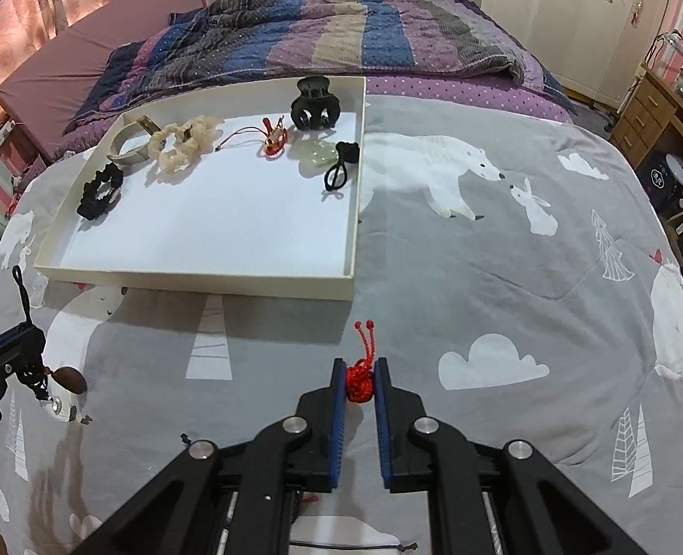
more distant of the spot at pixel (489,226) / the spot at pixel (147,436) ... The spot at pixel (489,226).
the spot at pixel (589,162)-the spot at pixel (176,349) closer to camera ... The spot at pixel (176,349).
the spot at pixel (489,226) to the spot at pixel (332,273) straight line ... 0.128 metres.
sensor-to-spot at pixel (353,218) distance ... 0.223 metres.
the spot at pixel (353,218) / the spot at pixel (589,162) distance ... 0.303 metres.
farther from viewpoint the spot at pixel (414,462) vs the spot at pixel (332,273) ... The spot at pixel (332,273).
